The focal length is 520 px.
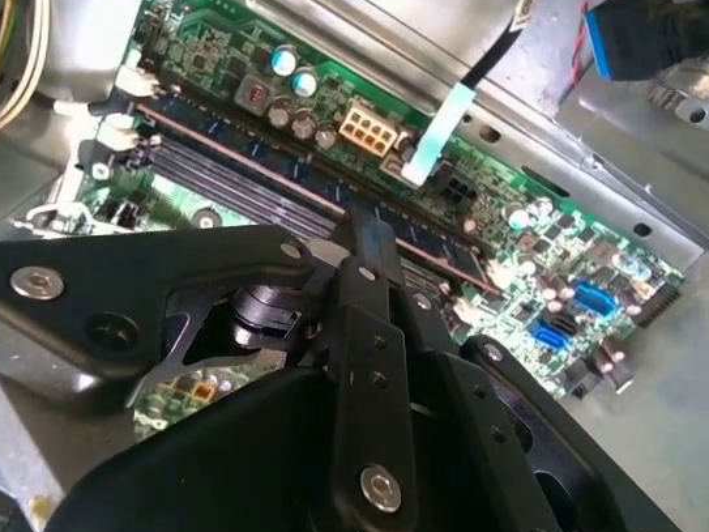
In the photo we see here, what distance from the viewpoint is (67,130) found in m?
0.19

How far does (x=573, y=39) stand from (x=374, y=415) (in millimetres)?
173

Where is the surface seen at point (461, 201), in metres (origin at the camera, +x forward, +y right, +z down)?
(0.199, 0.041, -0.025)

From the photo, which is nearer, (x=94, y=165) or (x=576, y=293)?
(x=94, y=165)

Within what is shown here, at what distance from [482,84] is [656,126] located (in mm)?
69

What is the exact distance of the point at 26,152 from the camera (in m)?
0.20

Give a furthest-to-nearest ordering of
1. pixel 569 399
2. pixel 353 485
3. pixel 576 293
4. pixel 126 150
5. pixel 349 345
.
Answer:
pixel 569 399, pixel 576 293, pixel 126 150, pixel 349 345, pixel 353 485

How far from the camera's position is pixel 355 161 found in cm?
19.2

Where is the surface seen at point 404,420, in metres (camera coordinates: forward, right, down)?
(0.077, 0.007, 0.023)

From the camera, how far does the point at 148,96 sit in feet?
0.54

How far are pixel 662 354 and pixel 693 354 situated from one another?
0.045ft

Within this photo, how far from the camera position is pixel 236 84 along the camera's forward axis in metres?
0.18

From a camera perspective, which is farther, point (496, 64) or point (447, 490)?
point (496, 64)

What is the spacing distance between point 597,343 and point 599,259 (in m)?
0.05

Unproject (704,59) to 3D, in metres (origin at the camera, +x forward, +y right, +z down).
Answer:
(0.130, 0.089, -0.052)

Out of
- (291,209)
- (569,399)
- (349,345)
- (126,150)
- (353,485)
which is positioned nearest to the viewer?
(353,485)

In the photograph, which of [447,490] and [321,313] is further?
[321,313]

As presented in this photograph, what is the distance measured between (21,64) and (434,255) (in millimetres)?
158

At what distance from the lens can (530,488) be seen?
0.07 meters

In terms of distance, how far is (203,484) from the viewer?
6.1 cm

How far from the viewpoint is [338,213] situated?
17.3 cm

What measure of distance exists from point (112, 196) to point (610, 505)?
189mm

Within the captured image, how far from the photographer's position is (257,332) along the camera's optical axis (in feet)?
0.35
